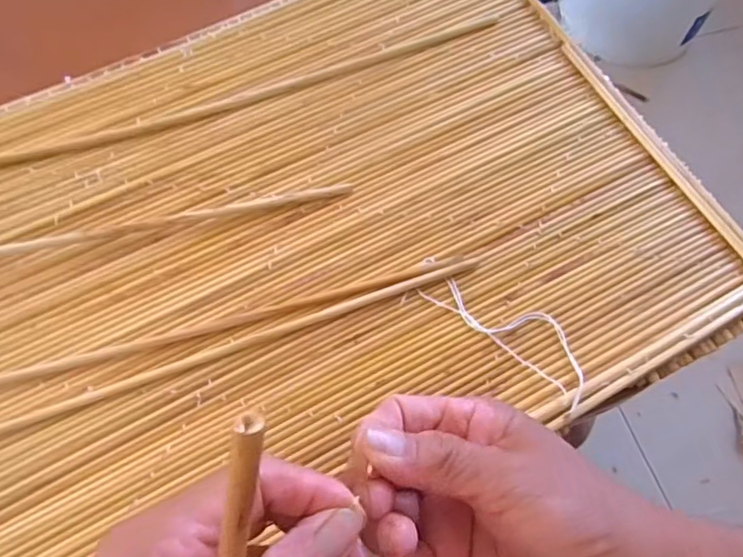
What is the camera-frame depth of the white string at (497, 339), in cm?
39.7
